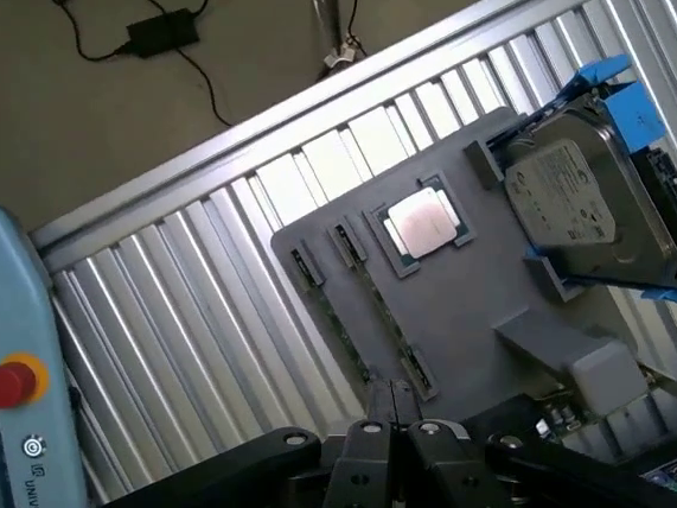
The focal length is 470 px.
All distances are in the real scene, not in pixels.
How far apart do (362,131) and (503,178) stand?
0.11m

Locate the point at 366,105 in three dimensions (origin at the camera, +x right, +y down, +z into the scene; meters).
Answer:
(0.022, -0.113, 0.355)

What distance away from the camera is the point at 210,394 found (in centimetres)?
36.4

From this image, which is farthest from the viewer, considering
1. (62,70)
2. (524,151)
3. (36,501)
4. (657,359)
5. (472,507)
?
(62,70)

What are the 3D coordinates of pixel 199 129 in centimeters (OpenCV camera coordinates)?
(-35.2, -31.5, 119.6)

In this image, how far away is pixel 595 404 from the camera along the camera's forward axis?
21.2cm

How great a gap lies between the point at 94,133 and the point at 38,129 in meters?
0.15

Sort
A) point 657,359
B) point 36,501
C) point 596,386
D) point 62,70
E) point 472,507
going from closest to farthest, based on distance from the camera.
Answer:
point 472,507
point 596,386
point 36,501
point 657,359
point 62,70

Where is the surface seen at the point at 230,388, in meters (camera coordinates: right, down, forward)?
(-0.084, 0.105, 0.363)

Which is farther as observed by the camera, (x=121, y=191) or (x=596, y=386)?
(x=121, y=191)

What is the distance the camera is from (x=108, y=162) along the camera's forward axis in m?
1.21

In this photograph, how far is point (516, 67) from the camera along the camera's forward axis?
13.90 inches

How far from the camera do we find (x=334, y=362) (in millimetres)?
360

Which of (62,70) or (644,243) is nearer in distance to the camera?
(644,243)

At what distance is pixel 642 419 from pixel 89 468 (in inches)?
17.21

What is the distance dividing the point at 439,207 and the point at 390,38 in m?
0.98

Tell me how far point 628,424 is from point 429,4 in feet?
3.66

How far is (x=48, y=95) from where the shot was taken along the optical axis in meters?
1.21

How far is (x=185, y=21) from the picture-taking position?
1175 millimetres

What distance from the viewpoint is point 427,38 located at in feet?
1.15

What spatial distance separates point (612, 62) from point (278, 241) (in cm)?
24.1

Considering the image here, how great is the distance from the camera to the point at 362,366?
35.0cm

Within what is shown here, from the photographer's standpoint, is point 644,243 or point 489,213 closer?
point 644,243
